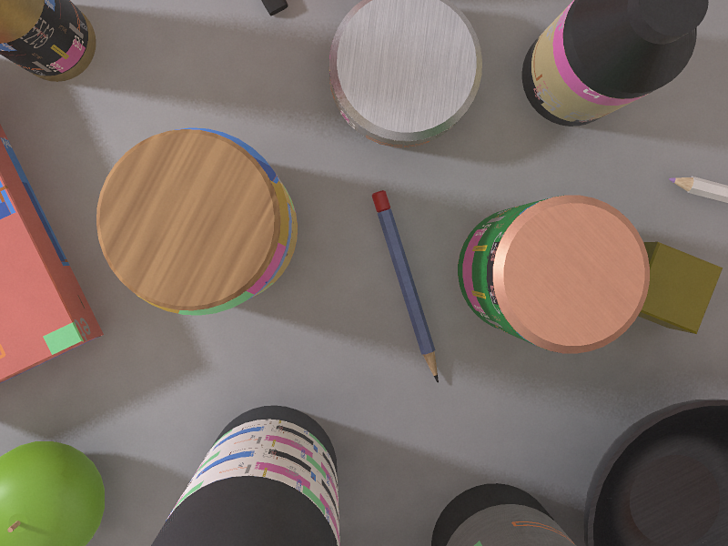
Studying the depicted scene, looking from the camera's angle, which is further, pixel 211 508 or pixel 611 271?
pixel 611 271

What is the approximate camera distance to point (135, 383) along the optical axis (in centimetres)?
46.6

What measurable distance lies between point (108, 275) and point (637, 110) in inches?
12.96

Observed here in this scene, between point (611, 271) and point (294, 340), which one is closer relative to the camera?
point (611, 271)

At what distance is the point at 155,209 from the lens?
343 mm

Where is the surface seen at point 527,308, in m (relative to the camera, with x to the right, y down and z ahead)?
(0.075, 0.017, 0.364)

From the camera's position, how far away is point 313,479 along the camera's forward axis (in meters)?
0.353

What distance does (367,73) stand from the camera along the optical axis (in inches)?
17.05

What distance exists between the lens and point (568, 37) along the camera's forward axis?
381 millimetres

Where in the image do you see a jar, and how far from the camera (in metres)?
(196,221), 0.344 metres

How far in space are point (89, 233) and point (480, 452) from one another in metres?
0.266

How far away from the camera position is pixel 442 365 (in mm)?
474

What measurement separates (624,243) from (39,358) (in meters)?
0.306

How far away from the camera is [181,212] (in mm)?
344

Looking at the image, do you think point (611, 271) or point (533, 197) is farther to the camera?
point (533, 197)

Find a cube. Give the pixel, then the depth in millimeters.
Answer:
(678, 288), 438 millimeters

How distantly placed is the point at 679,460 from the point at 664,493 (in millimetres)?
22

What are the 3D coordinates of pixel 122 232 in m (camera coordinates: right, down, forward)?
(-0.105, -0.018, 0.343)

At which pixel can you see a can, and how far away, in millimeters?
(404, 69), 434 millimeters

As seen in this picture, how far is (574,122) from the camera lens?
460mm

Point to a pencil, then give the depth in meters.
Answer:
[405, 279], 0.464 meters
